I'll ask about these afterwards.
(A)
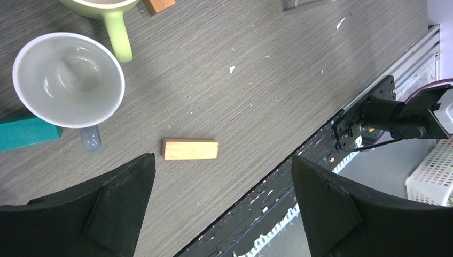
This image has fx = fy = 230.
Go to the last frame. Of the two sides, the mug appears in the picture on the left.
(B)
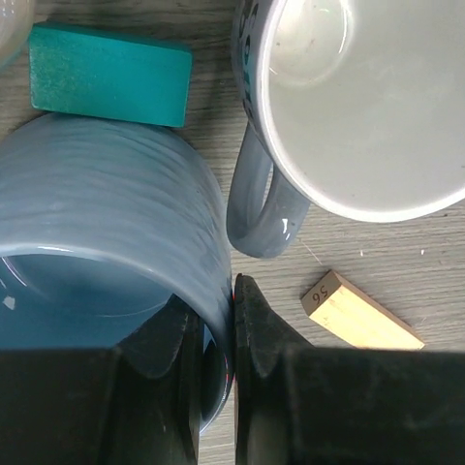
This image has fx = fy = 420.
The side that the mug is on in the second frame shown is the right.
